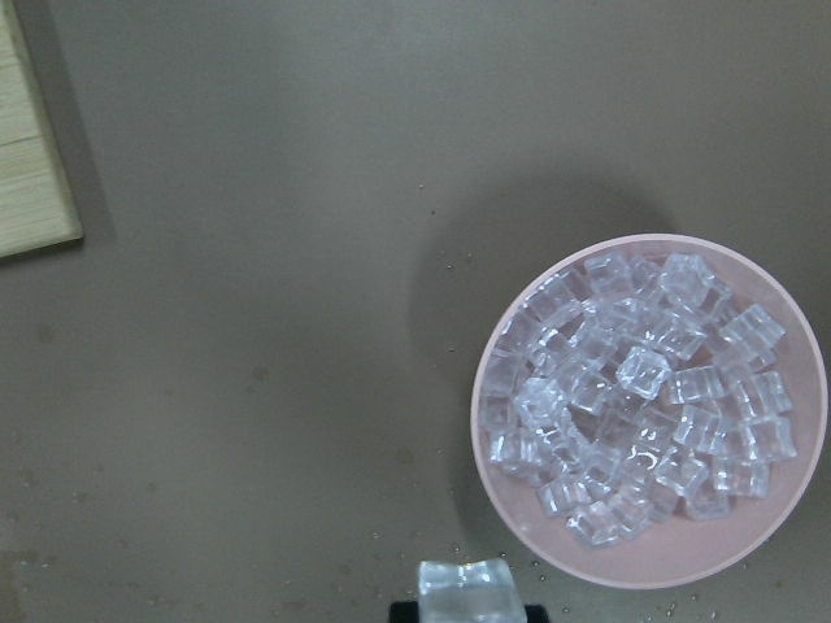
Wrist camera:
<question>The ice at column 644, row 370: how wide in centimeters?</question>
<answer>2.8cm</answer>
